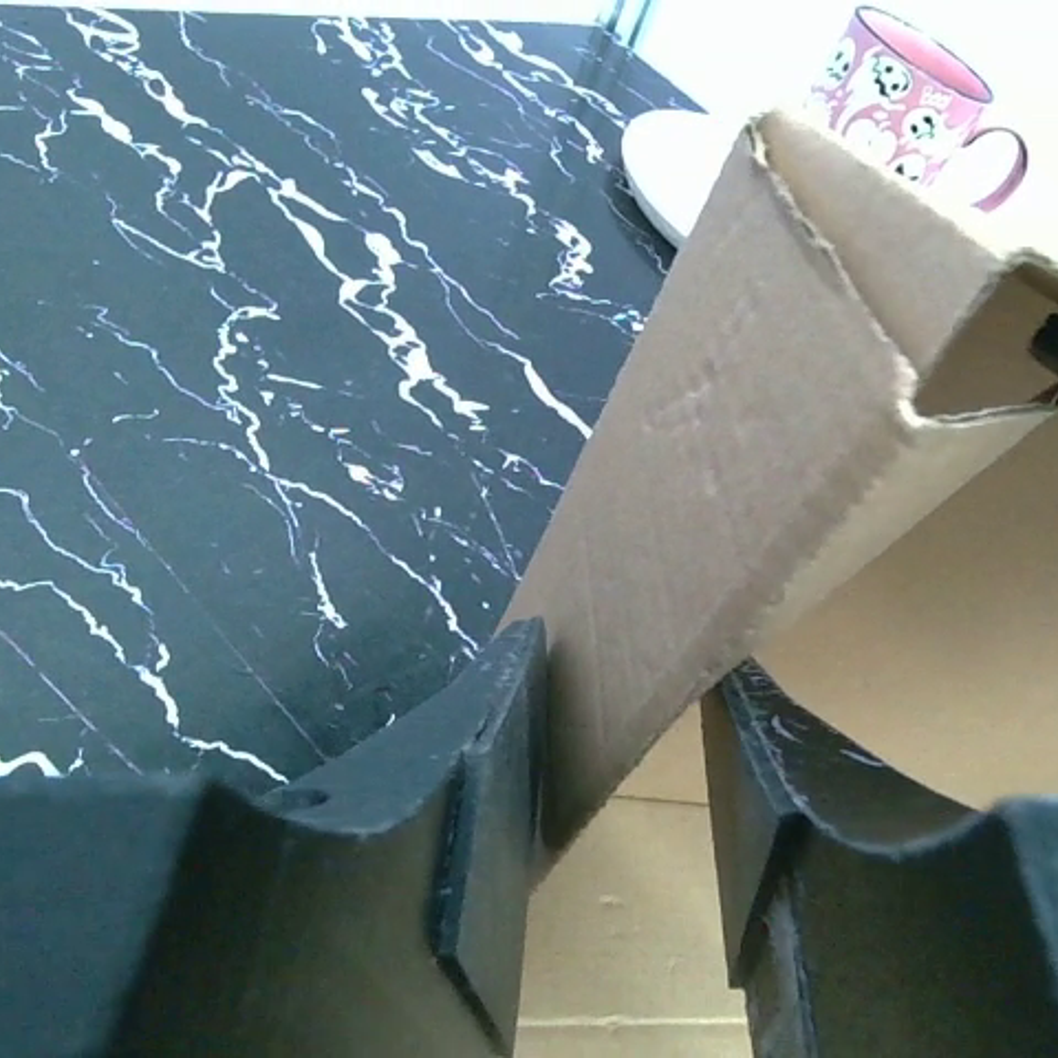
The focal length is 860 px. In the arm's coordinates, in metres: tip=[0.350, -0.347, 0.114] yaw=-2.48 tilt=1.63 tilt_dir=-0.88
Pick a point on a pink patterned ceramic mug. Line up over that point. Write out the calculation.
Pink patterned ceramic mug: at (895, 93)
Spot straight below the gripper: (468, 870)
Offset right in the picture ≈ 0.129 m
Offset up in the picture ≈ 0.366 m
Picture right, in the arm's axes = (cos(yaw), sin(yaw)) = (cos(-2.48), sin(-2.48)) = (-0.789, -0.614)
Picture up, in the arm's axes = (-sin(yaw), cos(yaw)) = (0.614, -0.789)
Move = offset right × picture right + offset up × picture up = 0.129 × (-0.789, -0.614) + 0.366 × (0.614, -0.789) = (0.123, -0.368) m
Goal = tip + move = (0.350, -0.347) + (0.123, -0.368) = (0.473, -0.715) m
Length of the move = √(0.123² + (-0.368)²) = 0.388 m
Lined up already (within 0.02 m)? 0.388 ≥ 0.02, so no
